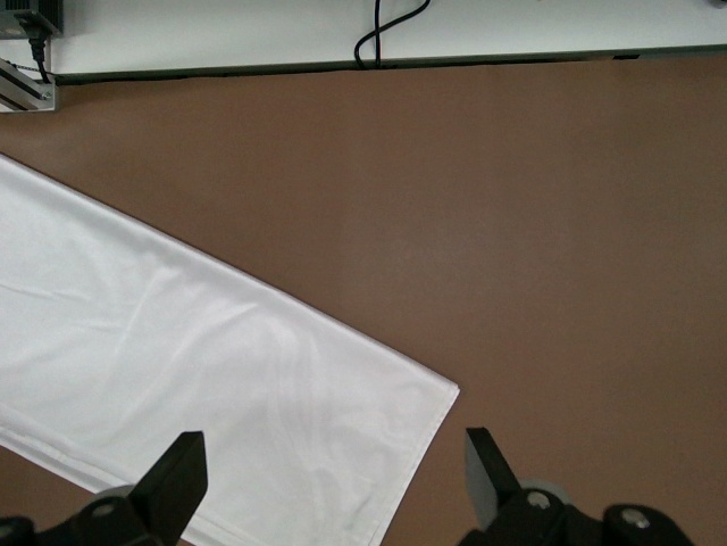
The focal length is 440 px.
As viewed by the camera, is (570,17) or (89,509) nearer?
(89,509)

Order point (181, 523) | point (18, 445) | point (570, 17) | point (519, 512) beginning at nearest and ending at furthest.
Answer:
point (519, 512) → point (181, 523) → point (18, 445) → point (570, 17)

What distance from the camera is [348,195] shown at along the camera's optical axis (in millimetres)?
635

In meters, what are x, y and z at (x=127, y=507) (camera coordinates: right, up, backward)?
(-0.057, -0.056, -0.104)

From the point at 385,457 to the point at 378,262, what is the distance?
273mm

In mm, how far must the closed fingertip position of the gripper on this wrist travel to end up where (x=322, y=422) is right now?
471

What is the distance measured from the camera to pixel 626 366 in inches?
24.51

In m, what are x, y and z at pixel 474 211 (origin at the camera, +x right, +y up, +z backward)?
(0.156, 0.092, -0.635)

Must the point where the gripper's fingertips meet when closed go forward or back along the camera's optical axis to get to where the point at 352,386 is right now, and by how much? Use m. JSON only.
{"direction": "forward", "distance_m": 0.449}

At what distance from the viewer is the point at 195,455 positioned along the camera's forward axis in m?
0.14

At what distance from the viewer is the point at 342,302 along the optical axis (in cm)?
62.4

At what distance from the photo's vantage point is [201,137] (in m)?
0.64

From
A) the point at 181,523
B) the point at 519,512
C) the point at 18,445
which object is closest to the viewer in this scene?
the point at 519,512

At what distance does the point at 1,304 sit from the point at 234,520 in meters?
0.45

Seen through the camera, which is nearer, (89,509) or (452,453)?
(89,509)

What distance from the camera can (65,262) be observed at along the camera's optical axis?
618mm

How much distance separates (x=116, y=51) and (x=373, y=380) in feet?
2.02

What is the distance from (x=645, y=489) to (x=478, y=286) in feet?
1.21

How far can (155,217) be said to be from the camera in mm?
627

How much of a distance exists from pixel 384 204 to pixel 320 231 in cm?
9.9

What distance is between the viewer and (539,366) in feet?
2.04

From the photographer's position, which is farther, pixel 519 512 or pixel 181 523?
pixel 181 523

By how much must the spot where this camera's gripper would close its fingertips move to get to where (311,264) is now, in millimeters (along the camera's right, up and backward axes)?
(-66, 75, -463)

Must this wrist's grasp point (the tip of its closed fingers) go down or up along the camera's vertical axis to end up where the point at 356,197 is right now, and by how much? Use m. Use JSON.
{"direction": "up", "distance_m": 0.171}

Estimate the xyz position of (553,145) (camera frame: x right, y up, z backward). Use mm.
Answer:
(276, 191, -643)

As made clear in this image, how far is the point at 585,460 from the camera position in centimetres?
61.3

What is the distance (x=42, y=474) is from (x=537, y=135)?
2.785 feet
